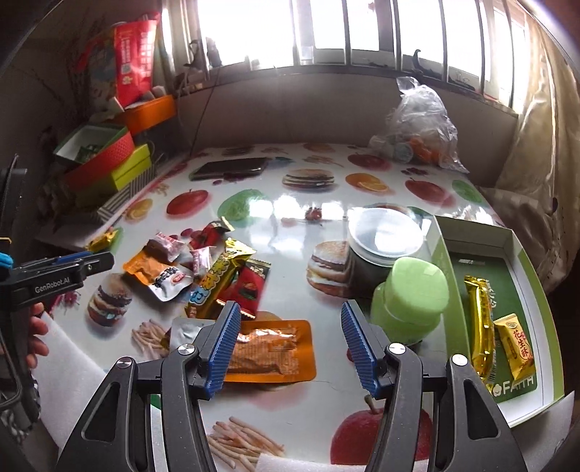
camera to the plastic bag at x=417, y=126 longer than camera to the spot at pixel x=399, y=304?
yes
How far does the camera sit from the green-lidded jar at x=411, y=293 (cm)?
12.9
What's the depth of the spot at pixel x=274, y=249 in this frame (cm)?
26.3
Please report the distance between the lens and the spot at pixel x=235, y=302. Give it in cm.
11.3
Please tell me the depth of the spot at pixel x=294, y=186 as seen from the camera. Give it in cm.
37.4
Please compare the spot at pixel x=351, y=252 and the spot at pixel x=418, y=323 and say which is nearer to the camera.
spot at pixel x=418, y=323
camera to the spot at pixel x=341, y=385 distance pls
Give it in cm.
14.7
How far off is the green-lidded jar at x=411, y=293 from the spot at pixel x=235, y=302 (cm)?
11.0
